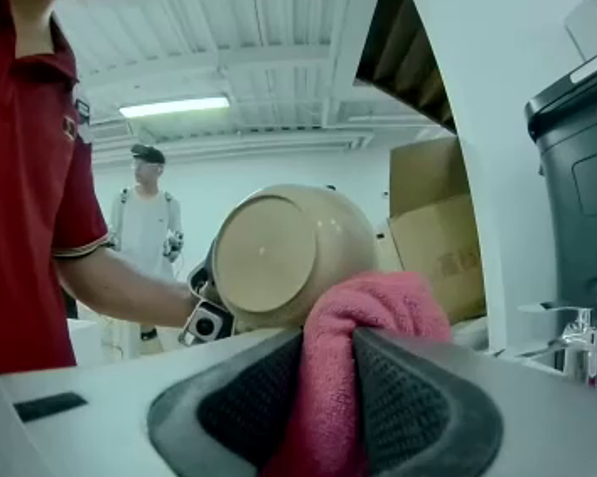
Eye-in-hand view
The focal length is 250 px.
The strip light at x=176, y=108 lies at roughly 2.36 m from the camera.
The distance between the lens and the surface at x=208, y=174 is 3.75 m.
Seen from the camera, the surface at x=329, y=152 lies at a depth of 3.70 m.
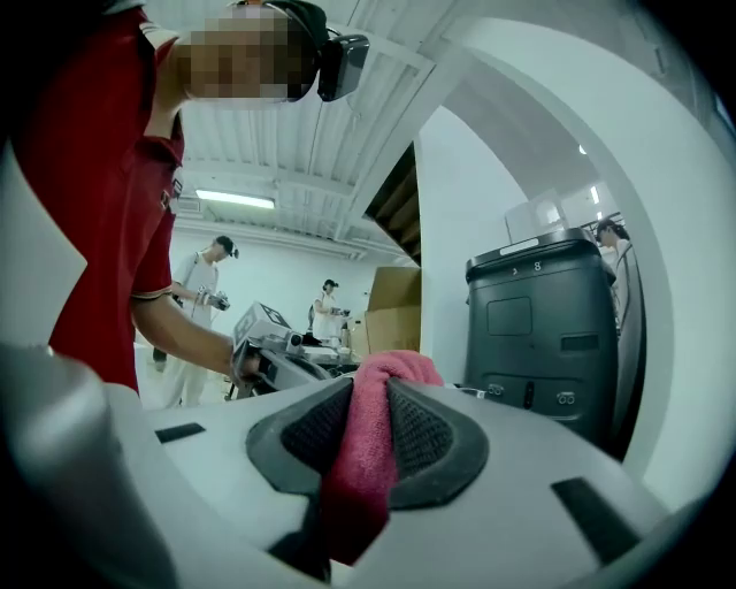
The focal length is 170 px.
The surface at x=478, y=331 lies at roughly 0.58 m from the camera.
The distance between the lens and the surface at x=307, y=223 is 3.19 m.
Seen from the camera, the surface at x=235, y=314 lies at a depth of 2.85 m.
